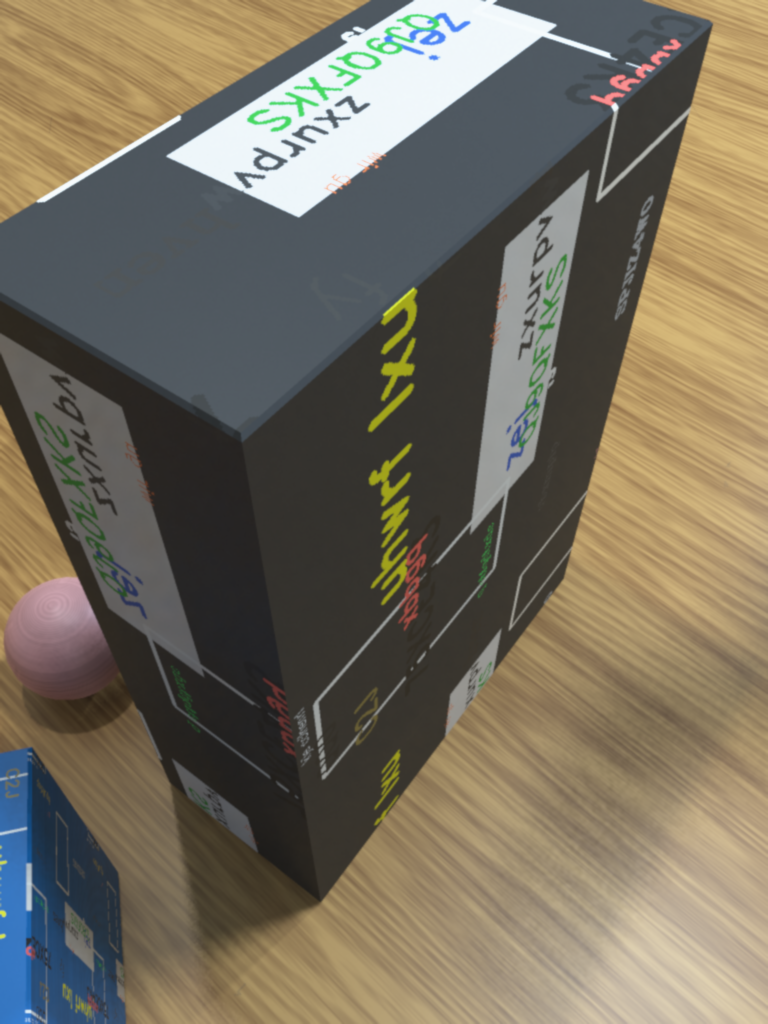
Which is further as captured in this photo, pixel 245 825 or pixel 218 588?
pixel 245 825

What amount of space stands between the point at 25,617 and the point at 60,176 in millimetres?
334

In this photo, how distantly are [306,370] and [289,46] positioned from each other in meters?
0.592

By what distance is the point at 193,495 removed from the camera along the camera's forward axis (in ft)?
0.496

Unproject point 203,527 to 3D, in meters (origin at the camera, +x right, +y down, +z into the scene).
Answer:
(-0.030, 0.003, 0.157)

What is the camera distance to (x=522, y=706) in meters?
0.341

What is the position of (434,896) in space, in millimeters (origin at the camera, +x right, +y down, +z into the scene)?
(16, 122, 300)

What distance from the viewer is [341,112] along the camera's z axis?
0.594 feet

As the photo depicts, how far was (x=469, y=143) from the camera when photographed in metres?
0.174

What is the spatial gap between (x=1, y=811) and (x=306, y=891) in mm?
117

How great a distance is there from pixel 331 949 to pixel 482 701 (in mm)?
98

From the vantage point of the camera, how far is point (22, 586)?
0.372 metres

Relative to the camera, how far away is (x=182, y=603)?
19.0 cm

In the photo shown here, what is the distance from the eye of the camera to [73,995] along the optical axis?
0.226 meters

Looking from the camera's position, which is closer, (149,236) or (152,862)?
(149,236)

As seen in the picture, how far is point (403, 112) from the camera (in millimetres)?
181

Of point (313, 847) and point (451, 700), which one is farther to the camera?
point (451, 700)
